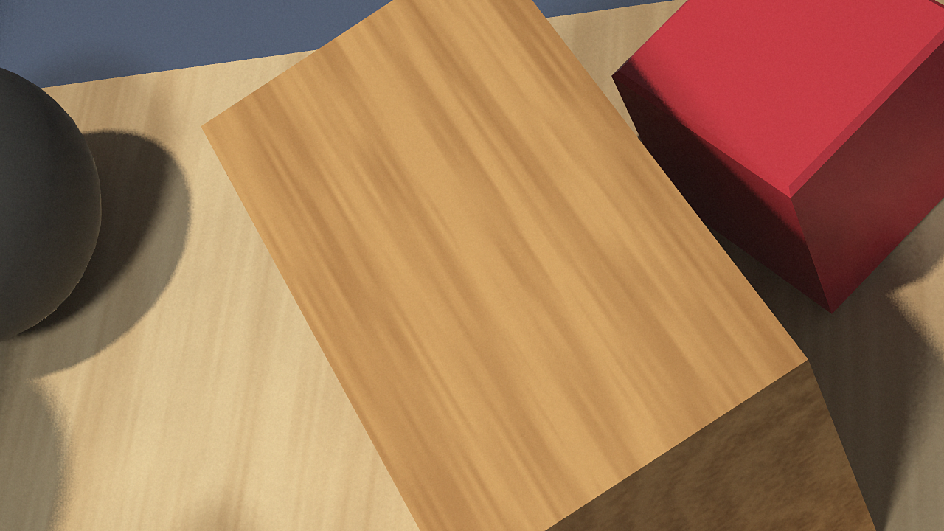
**how far away is the spot at (135, 91) from the spot at (27, 354)
Use millimeters. A rough figure will do. Leave out the unit.**
71

**Estimate the distance that separates the spot at (554, 18) and the spot at (285, 217). Use millimeters. A rough figure will do. Leave out the unit.**
118

**Tell me the distance from the camera to the spot at (808, 474). Use millimeters. A rough figure will do. Leave out the unit.**
273

**Which would the camera see as farther away: the spot at (27, 354) or the spot at (285, 217)?**
spot at (27, 354)

**What's the camera's distance to the spot at (120, 506)? Use millimeters. A rough figure will do. Leave out the unit.**
363

